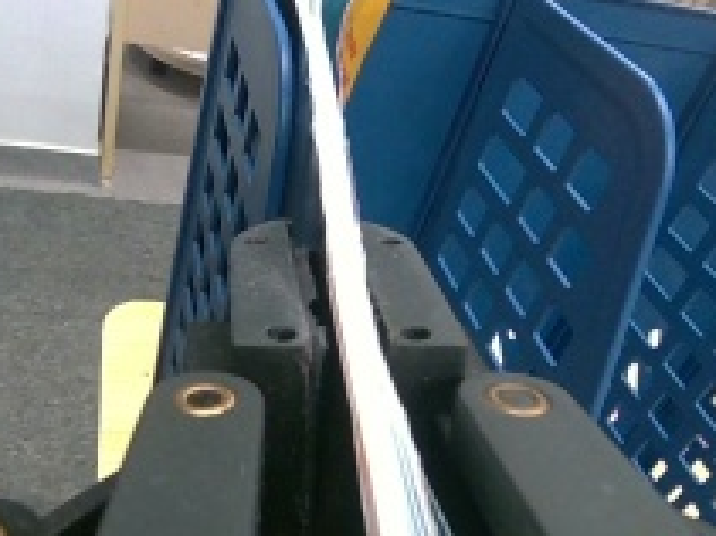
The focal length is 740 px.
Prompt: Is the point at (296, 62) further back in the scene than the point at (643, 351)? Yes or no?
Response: no

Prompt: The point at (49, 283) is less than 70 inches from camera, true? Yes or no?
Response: yes

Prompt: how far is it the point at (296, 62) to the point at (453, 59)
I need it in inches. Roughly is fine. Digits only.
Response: 4

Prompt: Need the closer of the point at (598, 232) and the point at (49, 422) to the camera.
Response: point at (598, 232)

